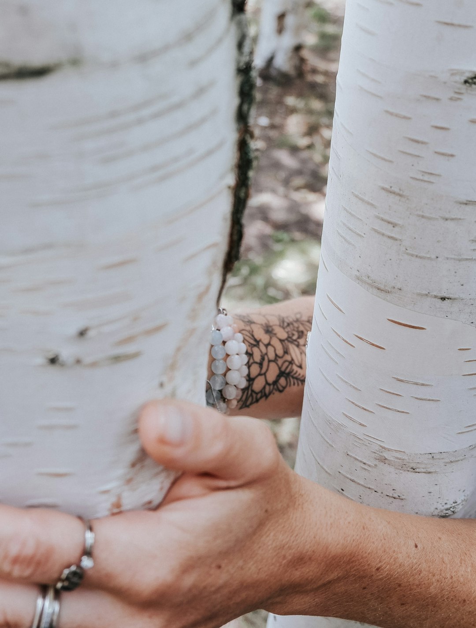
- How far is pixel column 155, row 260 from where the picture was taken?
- ~10.4 in
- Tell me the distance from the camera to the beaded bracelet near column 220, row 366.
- ~20.1 in
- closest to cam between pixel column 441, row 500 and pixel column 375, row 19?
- Pixel column 375, row 19
